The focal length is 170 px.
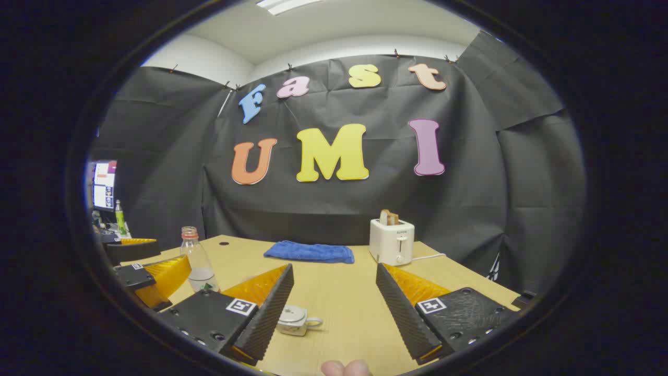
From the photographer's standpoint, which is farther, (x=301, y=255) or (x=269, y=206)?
(x=269, y=206)

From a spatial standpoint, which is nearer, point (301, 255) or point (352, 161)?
point (301, 255)

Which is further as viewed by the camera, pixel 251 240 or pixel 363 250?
pixel 251 240

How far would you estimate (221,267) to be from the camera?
0.431 metres

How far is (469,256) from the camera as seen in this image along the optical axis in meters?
0.563

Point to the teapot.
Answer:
(295, 319)

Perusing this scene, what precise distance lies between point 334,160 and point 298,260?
53.3 centimetres

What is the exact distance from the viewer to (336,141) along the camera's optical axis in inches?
30.97

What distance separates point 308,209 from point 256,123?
72.9cm

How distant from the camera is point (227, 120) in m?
0.955

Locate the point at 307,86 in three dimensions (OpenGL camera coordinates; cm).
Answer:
(-18.5, 77.3, -85.4)

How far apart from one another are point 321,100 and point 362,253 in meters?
0.939

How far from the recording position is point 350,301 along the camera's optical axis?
0.329 metres

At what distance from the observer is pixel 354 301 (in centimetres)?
32.5

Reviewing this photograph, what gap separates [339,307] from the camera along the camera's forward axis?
29.9 centimetres

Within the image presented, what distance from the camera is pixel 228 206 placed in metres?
0.862

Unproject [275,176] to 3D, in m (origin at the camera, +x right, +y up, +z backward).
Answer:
(-0.323, 0.098, -0.840)

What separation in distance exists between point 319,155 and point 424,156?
50.4cm
